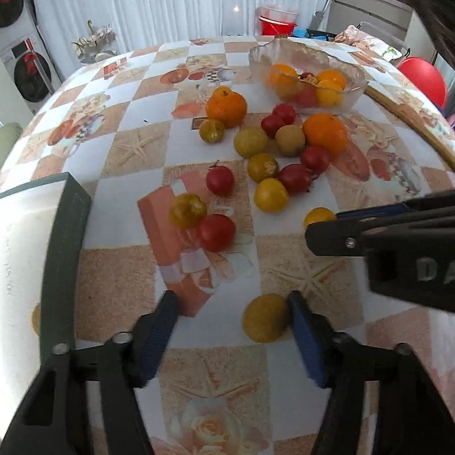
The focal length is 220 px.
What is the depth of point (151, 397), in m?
0.101
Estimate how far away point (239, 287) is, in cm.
12.9
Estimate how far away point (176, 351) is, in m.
0.114
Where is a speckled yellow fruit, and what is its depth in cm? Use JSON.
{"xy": [265, 316], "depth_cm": 10.5}
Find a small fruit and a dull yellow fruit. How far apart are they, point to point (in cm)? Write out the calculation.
Small fruit: at (270, 196), depth ~ 13.5 cm
Dull yellow fruit: at (291, 139), depth ~ 15.4 cm
Gap across the image ~ 5.3 cm
Depth gap = 15.4 - 13.5 = 1.9 cm
Distance = sqrt(gap across the image**2 + depth gap**2) = sqrt(5.3**2 + 1.9**2) = 5.6 cm
